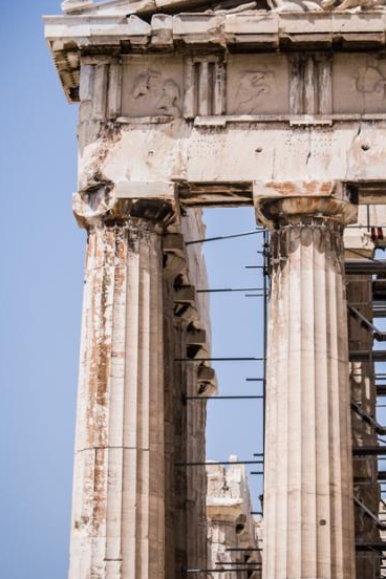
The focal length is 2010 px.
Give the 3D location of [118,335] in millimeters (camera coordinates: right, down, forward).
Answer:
(-1199, 729, 32269)

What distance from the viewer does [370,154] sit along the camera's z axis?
108 ft

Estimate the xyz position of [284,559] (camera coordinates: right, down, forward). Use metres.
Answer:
(1.41, 4.15, 31.04)

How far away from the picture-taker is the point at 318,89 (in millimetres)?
33369

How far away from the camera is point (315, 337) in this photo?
32.0 meters

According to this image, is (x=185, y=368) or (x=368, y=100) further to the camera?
(x=185, y=368)

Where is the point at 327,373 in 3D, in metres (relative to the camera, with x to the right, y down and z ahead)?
(2.14, 1.34, 31.96)

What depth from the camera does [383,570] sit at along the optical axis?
176ft

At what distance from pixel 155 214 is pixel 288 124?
104 inches

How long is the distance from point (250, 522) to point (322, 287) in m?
23.9

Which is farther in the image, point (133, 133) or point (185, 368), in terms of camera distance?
point (185, 368)

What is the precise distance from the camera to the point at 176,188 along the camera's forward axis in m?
32.9

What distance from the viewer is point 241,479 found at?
53.1 meters

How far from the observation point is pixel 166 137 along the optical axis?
33.2m

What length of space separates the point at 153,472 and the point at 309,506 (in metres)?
2.58

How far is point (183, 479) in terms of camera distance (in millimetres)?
38512

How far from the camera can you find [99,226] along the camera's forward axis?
33.0m

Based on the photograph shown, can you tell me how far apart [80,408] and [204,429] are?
31.6ft

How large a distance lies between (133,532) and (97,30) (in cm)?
836

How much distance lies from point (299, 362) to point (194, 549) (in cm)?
831

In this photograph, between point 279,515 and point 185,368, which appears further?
point 185,368
